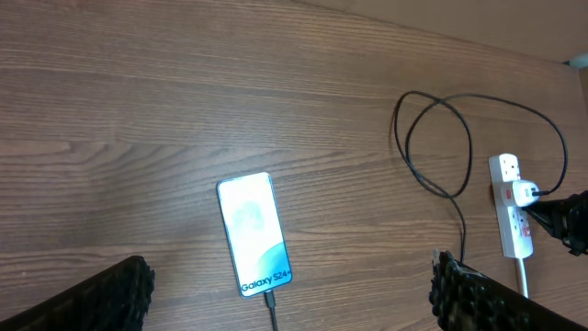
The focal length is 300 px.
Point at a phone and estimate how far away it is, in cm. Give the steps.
Pixel: (245, 192)
Endpoints: (242, 177), (267, 290)
Size in the image = sqrt((267 - 242)^2 + (290 - 177)^2) = 116 px
Real size: about 15.7 cm
Depth = focal length * real size / size in the image = 300 * 15.7 / 116 = 40.6 cm
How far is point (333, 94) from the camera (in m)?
0.502
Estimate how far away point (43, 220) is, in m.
0.332
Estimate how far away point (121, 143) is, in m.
0.372
